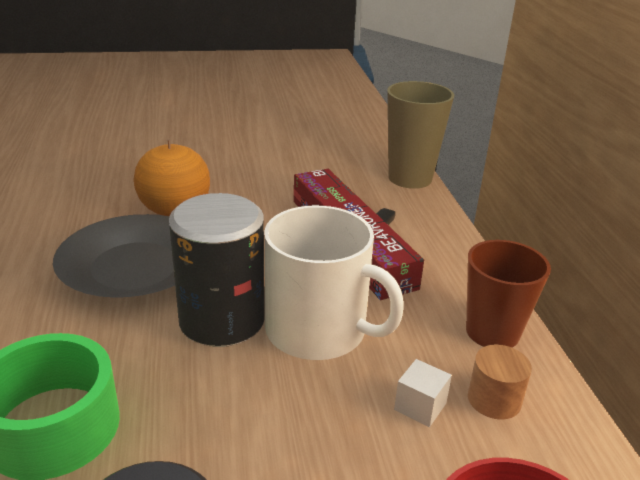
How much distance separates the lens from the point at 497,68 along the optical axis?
3775mm

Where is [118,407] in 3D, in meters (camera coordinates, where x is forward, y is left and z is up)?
(0.486, 0.148, -0.123)

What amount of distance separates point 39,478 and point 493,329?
0.36 meters

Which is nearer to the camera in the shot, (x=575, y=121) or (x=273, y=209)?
(x=273, y=209)

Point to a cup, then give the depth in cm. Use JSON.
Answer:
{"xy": [499, 299], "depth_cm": 52.8}

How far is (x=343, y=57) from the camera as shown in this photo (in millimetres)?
1254

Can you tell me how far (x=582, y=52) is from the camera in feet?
3.64

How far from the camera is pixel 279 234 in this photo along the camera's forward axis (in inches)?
22.01

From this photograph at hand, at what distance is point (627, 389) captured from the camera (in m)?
1.04

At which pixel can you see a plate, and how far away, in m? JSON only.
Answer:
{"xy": [118, 257], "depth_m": 0.653}

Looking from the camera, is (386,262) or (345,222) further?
(386,262)

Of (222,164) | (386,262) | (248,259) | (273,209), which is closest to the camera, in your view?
(248,259)

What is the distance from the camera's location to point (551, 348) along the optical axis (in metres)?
0.57

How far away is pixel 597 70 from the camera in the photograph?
107.2cm

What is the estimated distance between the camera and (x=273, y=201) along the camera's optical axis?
0.77 meters

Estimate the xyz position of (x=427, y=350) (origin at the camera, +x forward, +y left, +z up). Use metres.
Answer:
(0.559, -0.091, -0.093)

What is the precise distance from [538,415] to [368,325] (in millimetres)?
146

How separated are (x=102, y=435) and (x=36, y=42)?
3.157ft

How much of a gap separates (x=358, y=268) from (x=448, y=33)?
379.0cm
